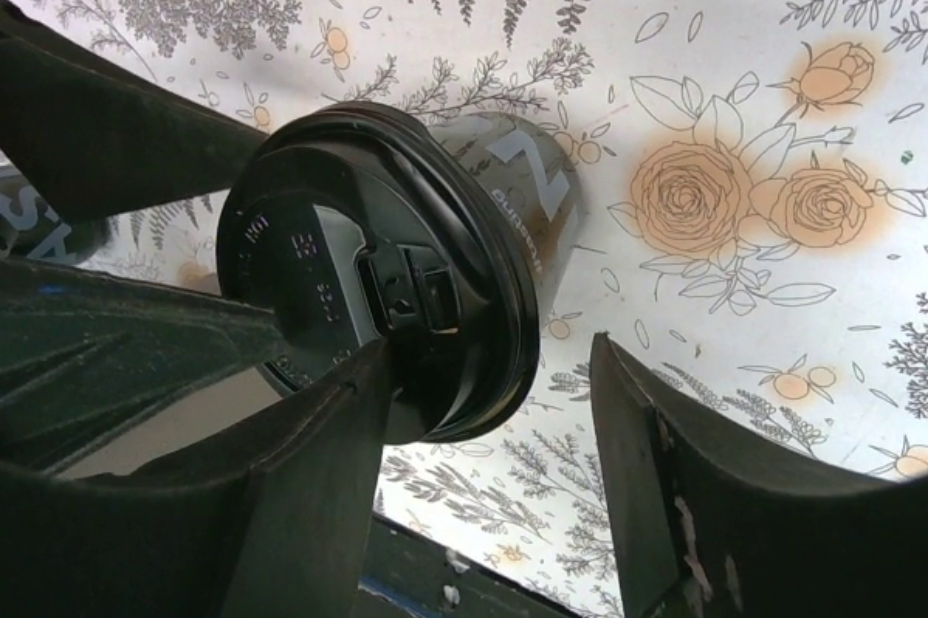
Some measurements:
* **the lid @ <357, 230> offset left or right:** left by 0.03 m
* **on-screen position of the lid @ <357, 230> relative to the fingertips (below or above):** above
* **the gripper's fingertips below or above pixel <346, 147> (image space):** below
